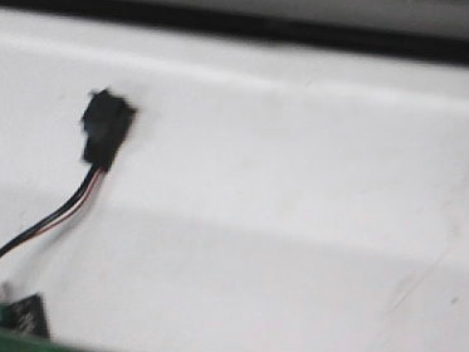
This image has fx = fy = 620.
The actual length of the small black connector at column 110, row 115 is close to 3.7 centimeters.
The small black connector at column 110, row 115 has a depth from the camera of 32.4 centimeters.
